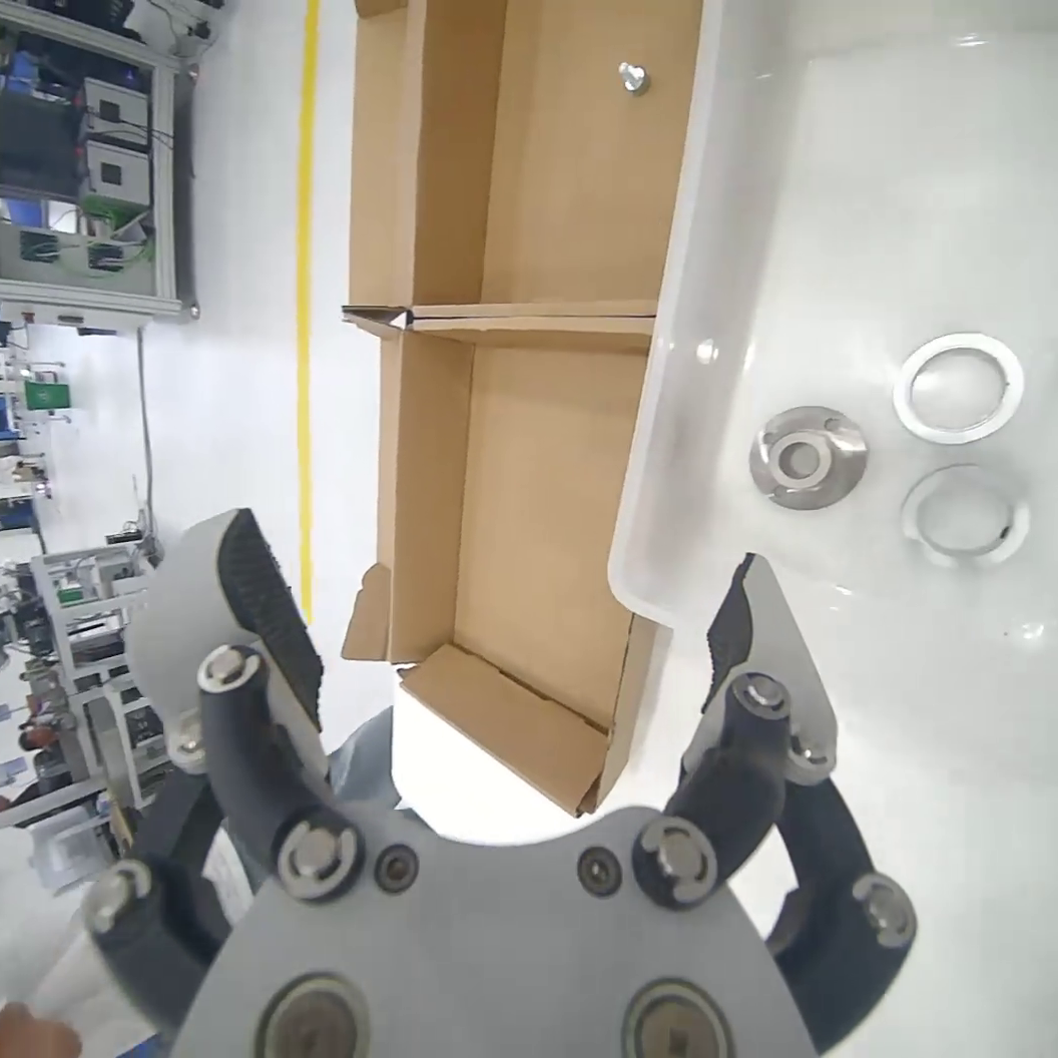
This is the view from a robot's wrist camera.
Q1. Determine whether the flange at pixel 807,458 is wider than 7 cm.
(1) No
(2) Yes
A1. 1

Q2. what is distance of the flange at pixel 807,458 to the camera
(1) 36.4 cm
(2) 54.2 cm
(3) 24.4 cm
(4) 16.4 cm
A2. 3

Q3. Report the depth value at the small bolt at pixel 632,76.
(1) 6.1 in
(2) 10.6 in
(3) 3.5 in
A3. 2

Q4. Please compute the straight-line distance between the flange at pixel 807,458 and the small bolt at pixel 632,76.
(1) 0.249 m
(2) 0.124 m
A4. 1

